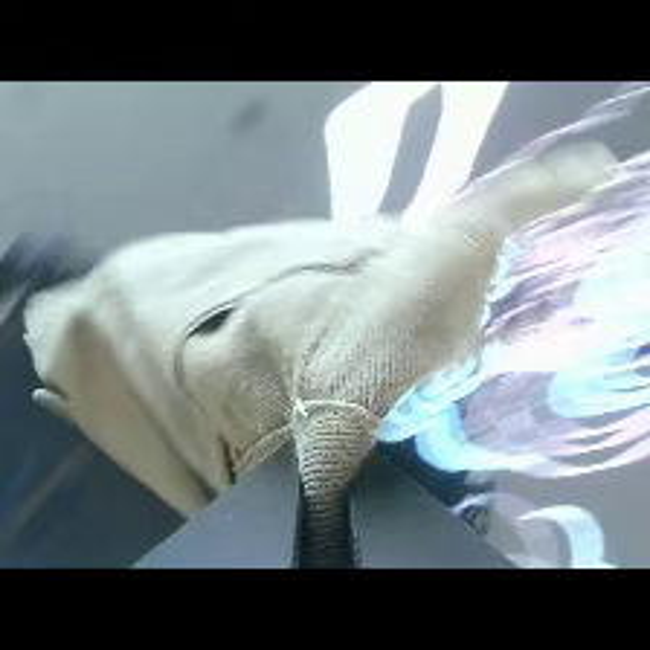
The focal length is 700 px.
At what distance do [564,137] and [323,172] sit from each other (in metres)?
0.182

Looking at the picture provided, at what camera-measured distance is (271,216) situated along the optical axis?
21.86 inches

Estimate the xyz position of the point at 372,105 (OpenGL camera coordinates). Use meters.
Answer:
(0.056, 0.184, -0.557)

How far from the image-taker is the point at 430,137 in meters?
0.540

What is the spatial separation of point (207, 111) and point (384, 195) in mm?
170

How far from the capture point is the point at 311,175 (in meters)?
0.555

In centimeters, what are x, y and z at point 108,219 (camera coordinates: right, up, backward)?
(-16.4, 9.9, -58.7)

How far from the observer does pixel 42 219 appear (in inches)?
23.32

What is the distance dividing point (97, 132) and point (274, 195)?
0.171 metres

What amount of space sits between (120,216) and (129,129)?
77mm

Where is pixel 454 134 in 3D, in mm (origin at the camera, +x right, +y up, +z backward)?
(116, 155, -536)

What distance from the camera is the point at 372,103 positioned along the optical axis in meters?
0.557

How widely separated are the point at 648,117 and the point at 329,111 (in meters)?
0.239

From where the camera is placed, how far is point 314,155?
559mm

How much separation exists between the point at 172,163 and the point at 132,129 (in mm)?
51

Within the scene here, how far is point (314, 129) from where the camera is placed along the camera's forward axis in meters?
0.566

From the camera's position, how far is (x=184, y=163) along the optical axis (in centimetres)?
58.0

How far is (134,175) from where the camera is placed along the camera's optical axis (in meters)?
0.587
